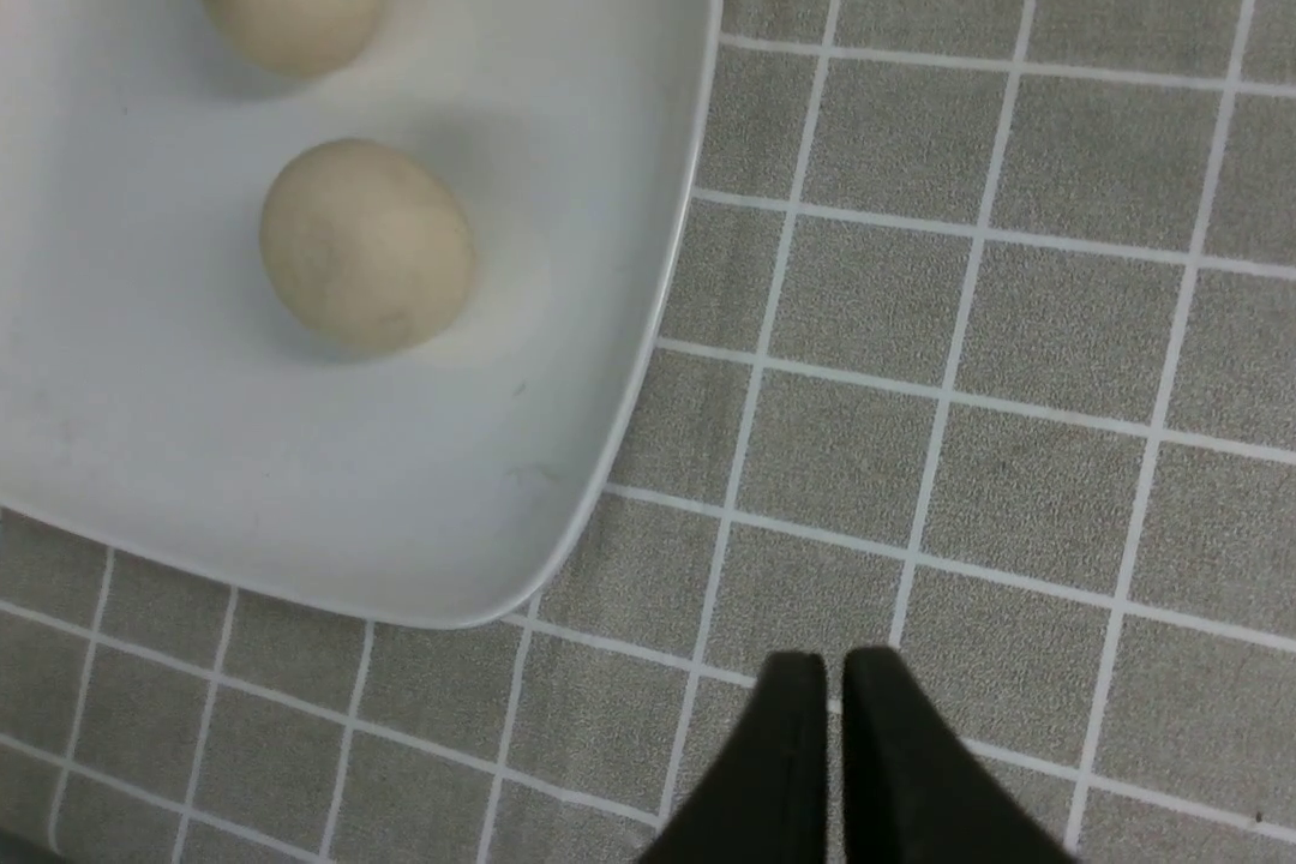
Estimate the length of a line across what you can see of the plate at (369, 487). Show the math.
True size: about 16.0 cm
Edge pixels: (356, 63), (356, 615)
Size in pixels = 615 - 63 = 552 px
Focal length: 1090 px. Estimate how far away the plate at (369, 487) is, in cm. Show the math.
Depth = focal length * true size / size in pixels = 1090 * 16.0 / 552 = 31.6 cm
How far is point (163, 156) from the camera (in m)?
0.336
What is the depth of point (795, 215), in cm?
28.3
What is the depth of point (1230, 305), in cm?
24.9
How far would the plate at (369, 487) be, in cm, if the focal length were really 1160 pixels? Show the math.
Depth = focal length * true size / size in pixels = 1160 * 16.0 / 552 = 33.6 cm
